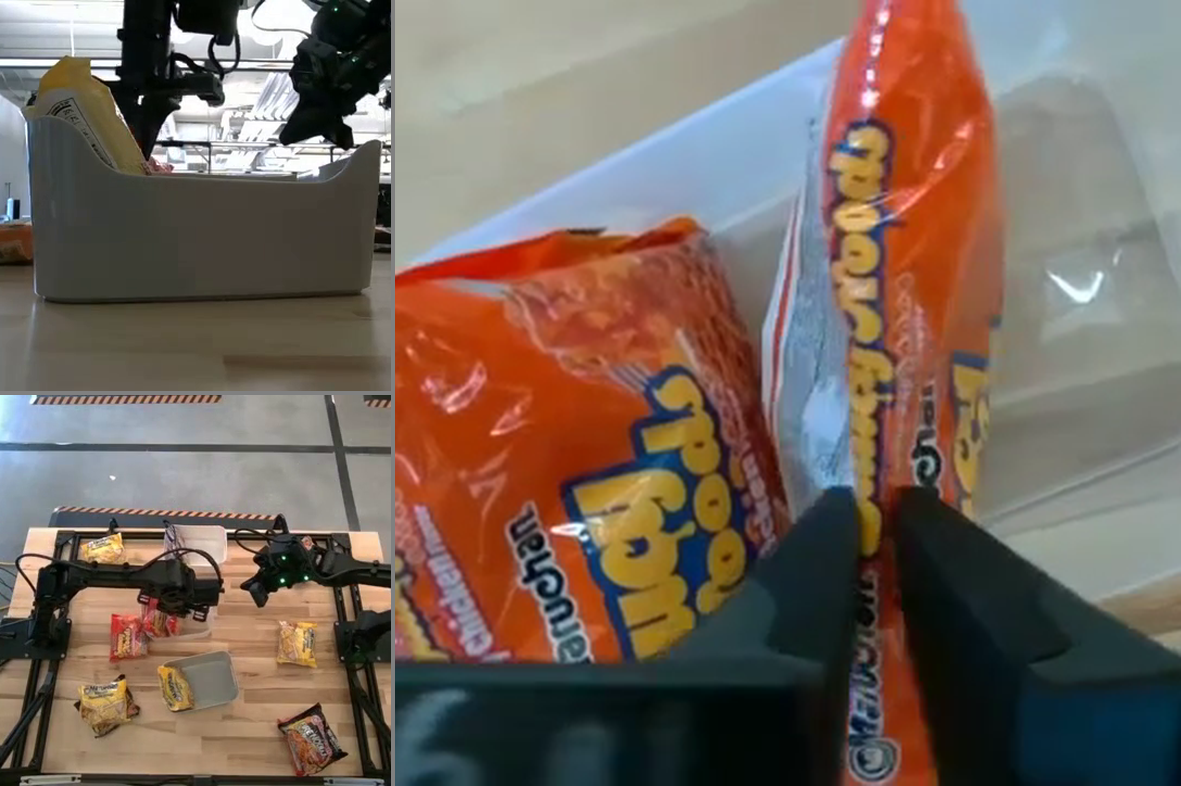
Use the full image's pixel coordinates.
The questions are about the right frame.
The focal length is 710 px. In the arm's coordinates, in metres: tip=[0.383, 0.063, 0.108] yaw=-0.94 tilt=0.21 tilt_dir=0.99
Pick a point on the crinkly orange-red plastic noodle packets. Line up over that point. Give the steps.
Crinkly orange-red plastic noodle packets: pixel (531, 481)
Where the gripper would land: (881, 404)
Offset right in the picture ≈ -0.063 m
Offset up in the picture ≈ 0.002 m
Picture right, in the arm's axes = (cos(yaw), sin(yaw)) = (cos(-0.94), sin(-0.94)) = (0.590, -0.808)
Picture up, in the arm's axes = (-sin(yaw), cos(yaw)) = (0.808, 0.590)
Move = offset right * picture right + offset up * picture up = -0.063 * (0.590, -0.808) + 0.002 * (0.808, 0.590) = (-0.036, 0.052) m
Goal = tip + move = (0.383, 0.063) + (-0.036, 0.052) = (0.347, 0.115) m
Distance to move = sqrt((-0.036)^2 + 0.052^2) = 0.063 m
Lined up to begin with (within 0.02 m)? 0.063 >= 0.02, so no
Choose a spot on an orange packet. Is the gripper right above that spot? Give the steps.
Orange packet: pixel (907, 328)
Where the gripper would land: (881, 404)
Offset right in the picture ≈ 0.003 m
Offset up in the picture ≈ 0.030 m
Picture right, in the arm's axes = (cos(yaw), sin(yaw)) = (cos(-0.94), sin(-0.94)) = (0.590, -0.808)
Picture up, in the arm's axes = (-sin(yaw), cos(yaw)) = (0.808, 0.590)
Move = offset right * picture right + offset up * picture up = 0.003 * (0.590, -0.808) + 0.030 * (0.808, 0.590) = (0.026, 0.015) m
Goal = tip + move = (0.383, 0.063) + (0.026, 0.015) = (0.409, 0.078) m
Distance to move = sqrt(0.026^2 + 0.015^2) = 0.030 m
Lined up (within 0.02 m)? 0.030 >= 0.02, so no
